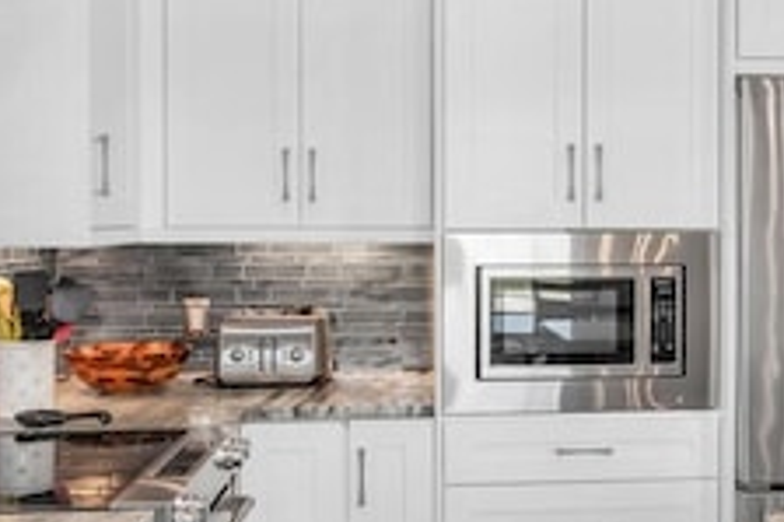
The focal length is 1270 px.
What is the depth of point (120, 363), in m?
3.543
